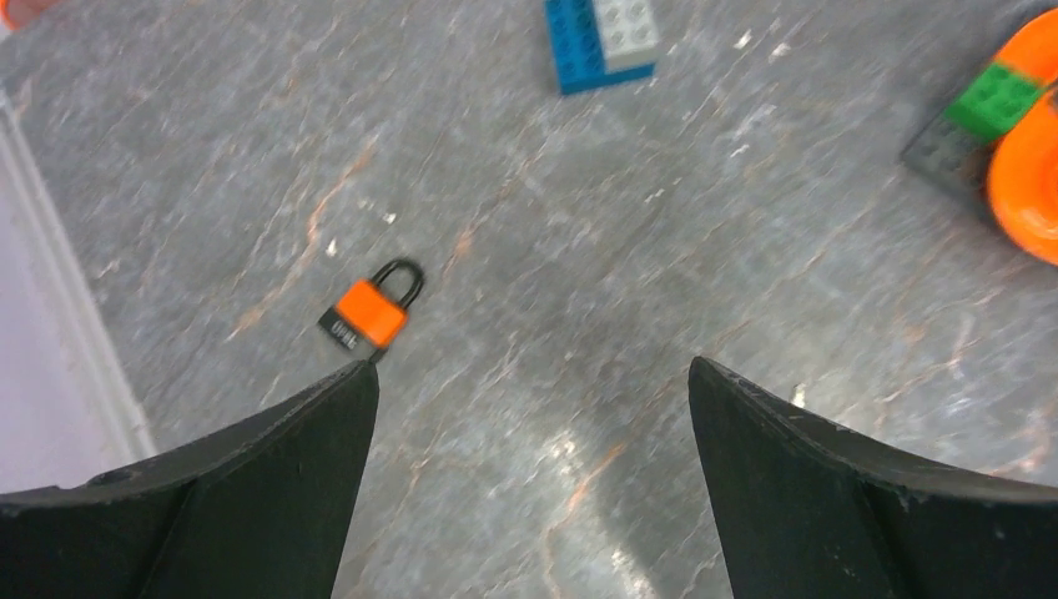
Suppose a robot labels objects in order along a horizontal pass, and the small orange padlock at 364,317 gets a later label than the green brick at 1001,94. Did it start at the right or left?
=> right
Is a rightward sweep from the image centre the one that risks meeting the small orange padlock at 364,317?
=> no
